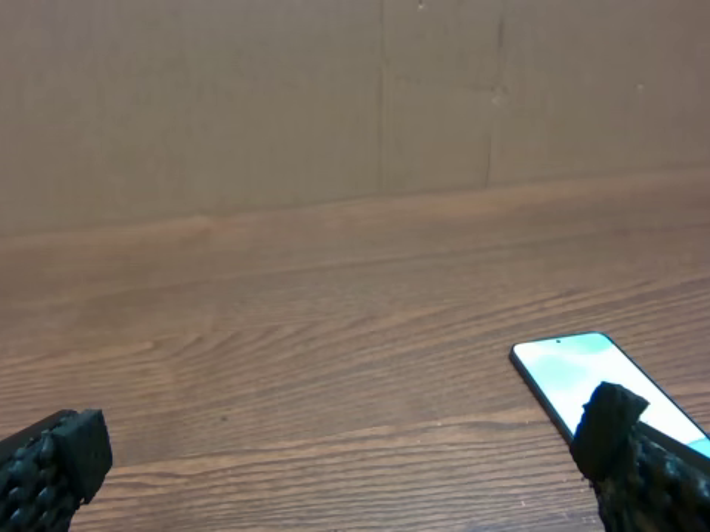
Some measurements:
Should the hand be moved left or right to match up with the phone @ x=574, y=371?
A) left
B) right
B) right
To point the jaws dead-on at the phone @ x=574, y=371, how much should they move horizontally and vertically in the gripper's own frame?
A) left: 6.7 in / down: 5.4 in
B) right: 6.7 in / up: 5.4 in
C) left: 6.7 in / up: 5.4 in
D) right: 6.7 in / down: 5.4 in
D) right: 6.7 in / down: 5.4 in
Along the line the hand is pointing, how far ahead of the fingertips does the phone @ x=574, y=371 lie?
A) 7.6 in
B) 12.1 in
A) 7.6 in
